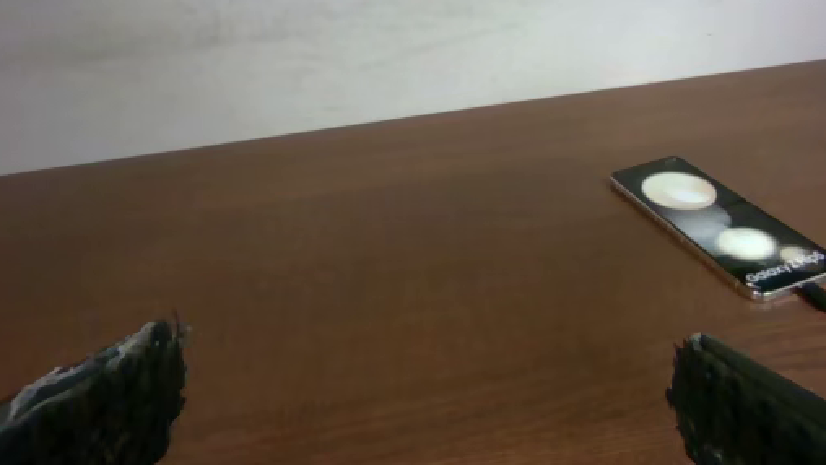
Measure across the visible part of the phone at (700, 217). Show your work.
True size: about 16.7 cm
Opposite edges: (623, 169), (801, 282)
Size in the image = sqrt((801 - 623)^2 + (282 - 169)^2) = 211 px
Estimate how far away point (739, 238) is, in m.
0.372
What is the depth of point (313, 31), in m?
0.569
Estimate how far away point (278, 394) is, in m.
0.304
